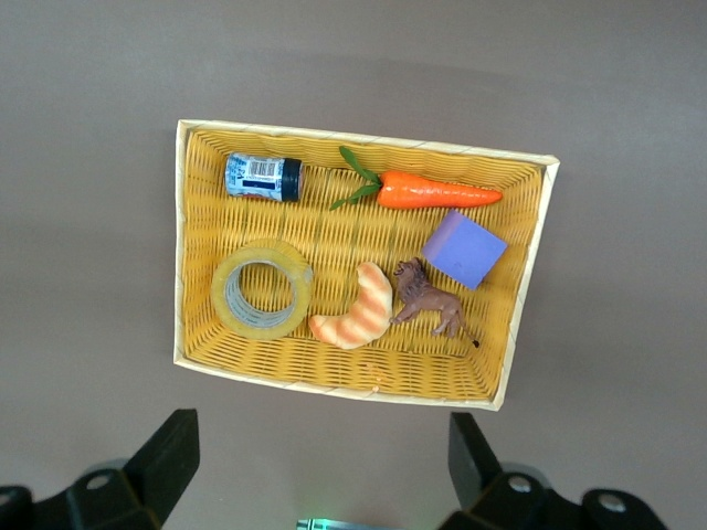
(1) Please report the distance between the lens and pixel column 384, row 60. A rough figure will do.
Solution: Roughly 47cm.
(2) Which is closer: pixel column 525, row 198, pixel column 324, row 343?
Solution: Pixel column 525, row 198.
(3) Please tell me the depth of pixel column 618, row 297 as seen from the camera. A rough figure will do.
Solution: Roughly 52cm.
(4) How far away does pixel column 118, row 293 sit from the point where this was shot? A rough figure will do.
Solution: Roughly 54cm.
